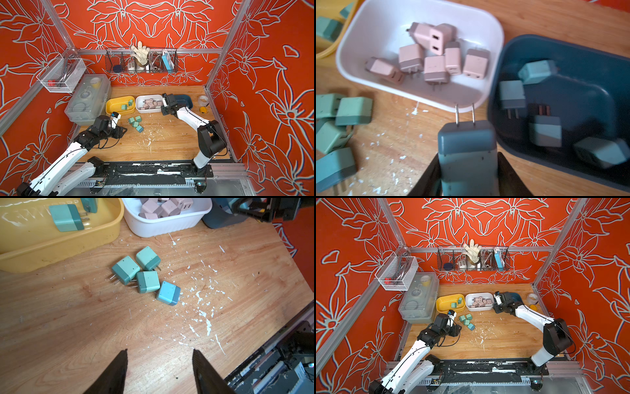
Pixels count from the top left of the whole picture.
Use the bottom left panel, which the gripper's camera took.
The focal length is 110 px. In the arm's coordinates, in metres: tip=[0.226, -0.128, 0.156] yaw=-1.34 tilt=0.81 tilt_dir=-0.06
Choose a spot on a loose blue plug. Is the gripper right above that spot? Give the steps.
Loose blue plug: pixel (168, 295)
Going straight down, the gripper lands at: (138, 339)
Error right in the image ≈ 0.056 m
Error up in the image ≈ 0.087 m
Image right, in the arm's axes = (cos(yaw), sin(yaw)) = (cos(-1.34), sin(-1.34)) = (0.229, -0.973)
Image up, in the arm's axes = (-sin(yaw), cos(yaw)) = (0.973, 0.229)
Move = error right · image right + error up · image up = 0.056 · (0.229, -0.973) + 0.087 · (0.973, 0.229) = (0.097, -0.035) m
New position = tip + move = (0.226, -0.128) + (0.097, -0.035) = (0.323, -0.163) m
Length of the move = √(0.097² + (-0.035)²) = 0.103 m
Lined up (within 0.02 m)? 0.103 ≥ 0.02, so no
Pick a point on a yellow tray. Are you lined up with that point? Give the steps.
Yellow tray: pixel (67, 247)
Going straight down, the gripper lands at: (138, 339)
Error right in the image ≈ -0.136 m
Error up in the image ≈ 0.149 m
Image right, in the arm's axes = (cos(yaw), sin(yaw)) = (cos(-1.34), sin(-1.34)) = (0.229, -0.973)
Image up, in the arm's axes = (-sin(yaw), cos(yaw)) = (0.973, 0.229)
Move = error right · image right + error up · image up = -0.136 · (0.229, -0.973) + 0.149 · (0.973, 0.229) = (0.114, 0.166) m
New position = tip + move = (0.226, -0.128) + (0.114, 0.166) = (0.340, 0.038) m
Length of the move = √(0.114² + 0.166²) = 0.201 m
Lined up (within 0.02 m)? 0.201 ≥ 0.02, so no
